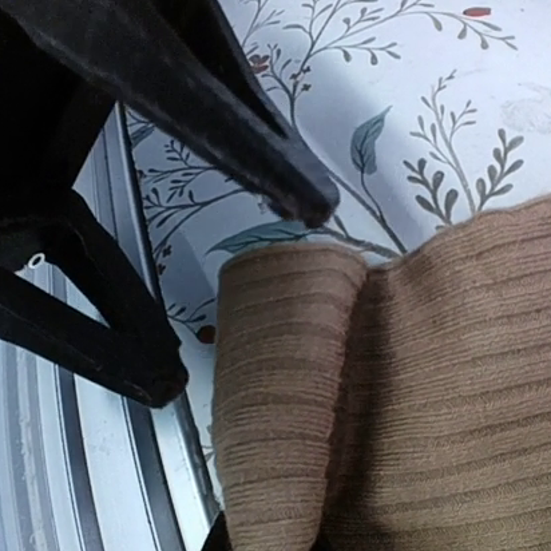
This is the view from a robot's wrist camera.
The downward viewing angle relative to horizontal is 54 deg.
